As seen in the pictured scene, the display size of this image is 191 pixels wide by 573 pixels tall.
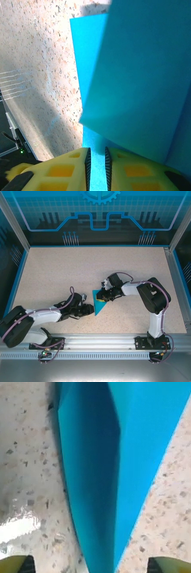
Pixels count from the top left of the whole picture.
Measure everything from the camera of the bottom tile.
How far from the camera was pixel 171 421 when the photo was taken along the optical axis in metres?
0.150

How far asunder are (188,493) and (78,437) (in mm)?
88

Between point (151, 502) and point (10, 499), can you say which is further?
point (151, 502)

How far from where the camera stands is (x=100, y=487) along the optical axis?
0.124 m

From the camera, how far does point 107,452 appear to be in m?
0.123

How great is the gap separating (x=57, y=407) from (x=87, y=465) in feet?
0.076

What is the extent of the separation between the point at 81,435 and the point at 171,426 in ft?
0.178

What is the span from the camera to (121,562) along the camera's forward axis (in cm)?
15.1

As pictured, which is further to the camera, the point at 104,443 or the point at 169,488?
the point at 169,488

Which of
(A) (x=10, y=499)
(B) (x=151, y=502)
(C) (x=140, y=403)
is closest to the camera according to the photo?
(A) (x=10, y=499)

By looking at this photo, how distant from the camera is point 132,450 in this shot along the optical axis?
5.45 inches

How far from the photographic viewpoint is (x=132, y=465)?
14.0 cm

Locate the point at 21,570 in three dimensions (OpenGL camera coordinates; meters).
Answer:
(-0.018, -0.022, -0.082)

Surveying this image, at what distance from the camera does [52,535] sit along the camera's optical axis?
0.119m

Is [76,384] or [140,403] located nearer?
[76,384]

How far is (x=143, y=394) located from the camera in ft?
0.446

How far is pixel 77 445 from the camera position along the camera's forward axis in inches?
4.51

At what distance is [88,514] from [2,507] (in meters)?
0.034

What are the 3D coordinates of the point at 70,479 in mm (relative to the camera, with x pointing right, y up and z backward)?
(-9, -1, -116)

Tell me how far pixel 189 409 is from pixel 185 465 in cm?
2.8

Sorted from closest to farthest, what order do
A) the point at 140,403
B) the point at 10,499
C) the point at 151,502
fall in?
the point at 10,499 < the point at 140,403 < the point at 151,502

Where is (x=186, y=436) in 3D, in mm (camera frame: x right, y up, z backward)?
(45, 21, -167)
